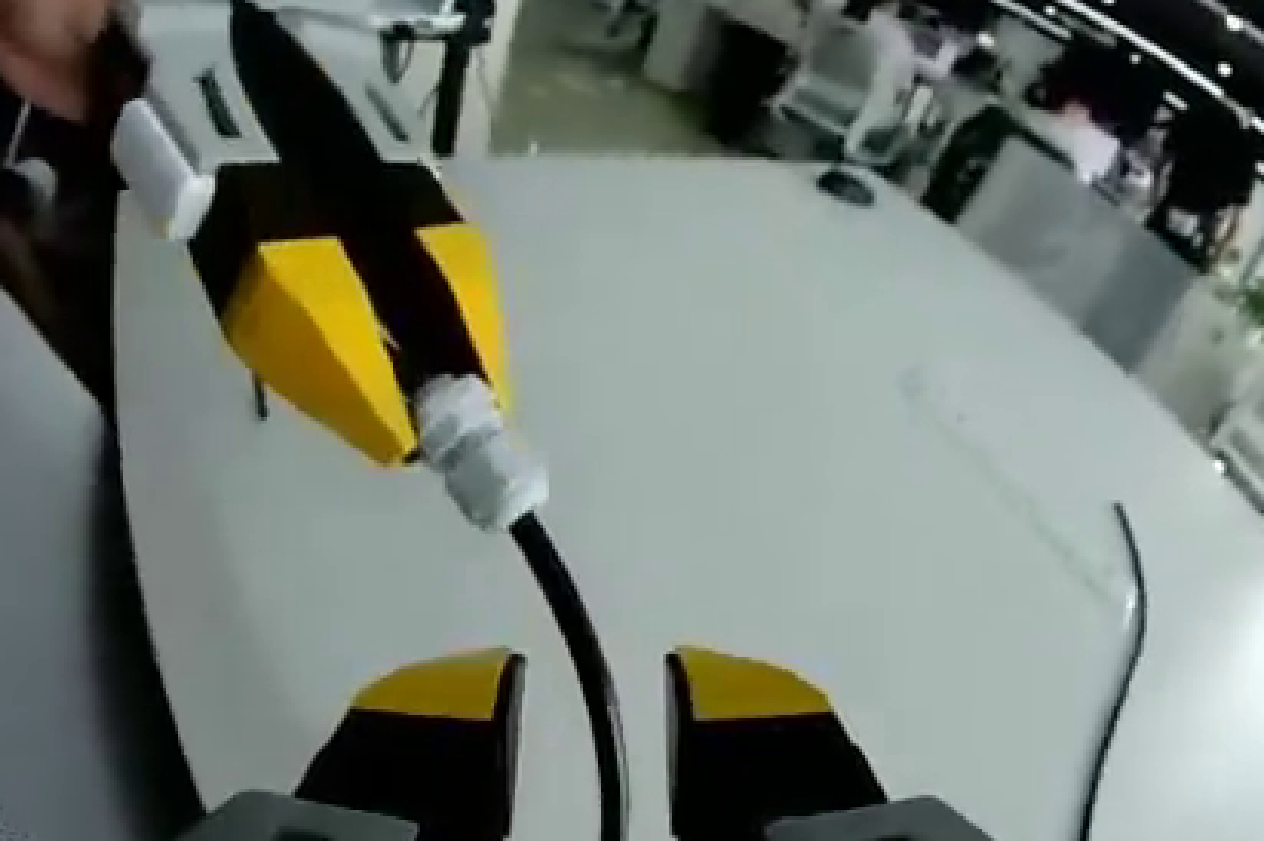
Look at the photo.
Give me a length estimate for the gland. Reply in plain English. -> About 3.0 cm.
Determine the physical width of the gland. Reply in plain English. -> Best guess: 1.6 cm.
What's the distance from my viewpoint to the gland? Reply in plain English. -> 11.4 cm from the camera.
